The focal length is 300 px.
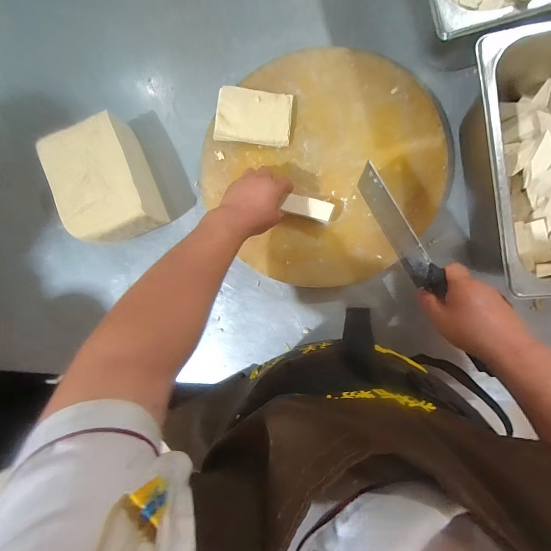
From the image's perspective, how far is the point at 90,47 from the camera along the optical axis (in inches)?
23.84

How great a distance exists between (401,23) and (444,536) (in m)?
0.691

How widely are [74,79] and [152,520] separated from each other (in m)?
0.750

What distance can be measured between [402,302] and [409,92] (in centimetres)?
33.6

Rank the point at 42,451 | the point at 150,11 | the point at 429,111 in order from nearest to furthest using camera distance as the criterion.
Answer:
the point at 42,451
the point at 429,111
the point at 150,11

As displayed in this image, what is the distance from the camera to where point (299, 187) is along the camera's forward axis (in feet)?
1.652

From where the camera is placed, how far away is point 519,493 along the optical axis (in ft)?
0.517

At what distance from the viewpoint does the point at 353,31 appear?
1.773 feet

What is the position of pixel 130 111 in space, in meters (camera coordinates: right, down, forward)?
(-0.272, -0.309, 0.572)

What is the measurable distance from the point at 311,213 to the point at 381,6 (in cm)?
40.0

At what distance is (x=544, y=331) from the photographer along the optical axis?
466 mm

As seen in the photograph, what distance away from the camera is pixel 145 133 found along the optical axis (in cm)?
56.7

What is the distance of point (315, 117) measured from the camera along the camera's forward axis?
0.506 m

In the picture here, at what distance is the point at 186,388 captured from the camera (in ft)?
1.611

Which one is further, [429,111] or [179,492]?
[429,111]

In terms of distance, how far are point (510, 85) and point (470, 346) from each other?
1.348ft

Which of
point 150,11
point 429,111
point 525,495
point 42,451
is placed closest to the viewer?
point 525,495

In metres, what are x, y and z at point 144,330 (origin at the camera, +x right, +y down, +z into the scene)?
(-0.120, 0.050, 0.278)

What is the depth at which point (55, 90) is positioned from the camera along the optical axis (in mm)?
597

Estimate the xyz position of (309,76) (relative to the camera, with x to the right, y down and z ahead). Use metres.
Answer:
(0.057, -0.331, 0.505)

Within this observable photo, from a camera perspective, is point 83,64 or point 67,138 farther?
point 83,64

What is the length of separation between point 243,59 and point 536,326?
67.9 centimetres
